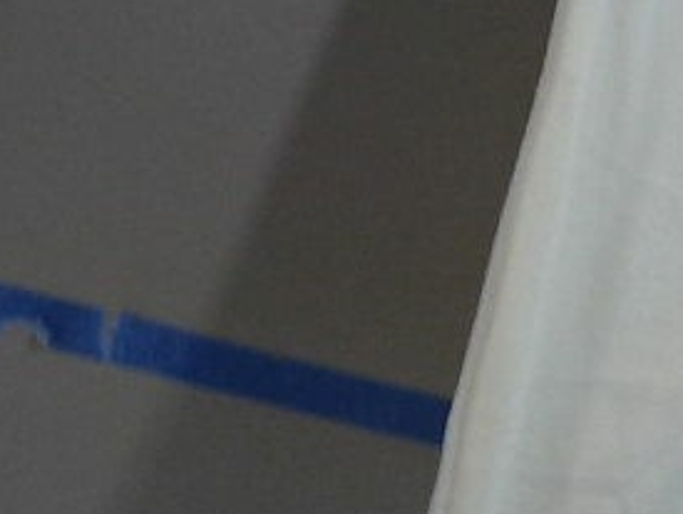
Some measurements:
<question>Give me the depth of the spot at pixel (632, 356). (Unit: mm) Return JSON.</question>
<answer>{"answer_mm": 229}</answer>
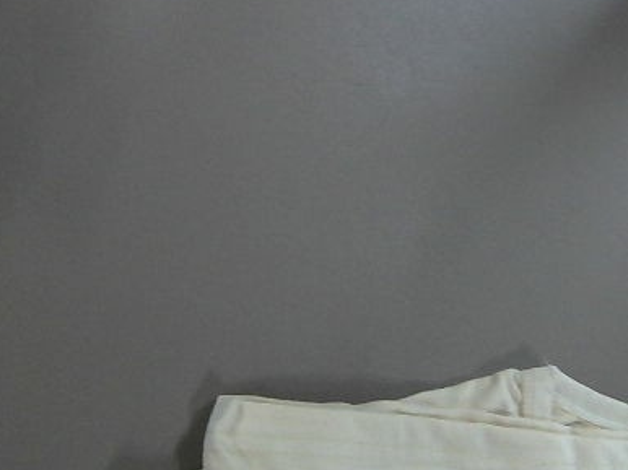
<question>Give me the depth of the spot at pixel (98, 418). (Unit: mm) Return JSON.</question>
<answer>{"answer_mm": 287}</answer>
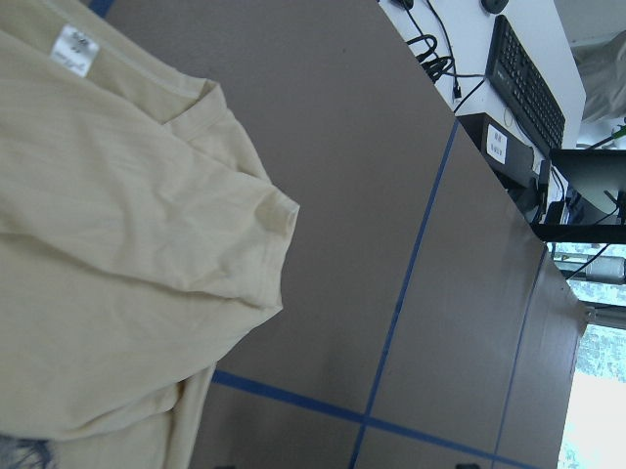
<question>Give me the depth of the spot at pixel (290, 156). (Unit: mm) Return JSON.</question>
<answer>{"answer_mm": 397}</answer>
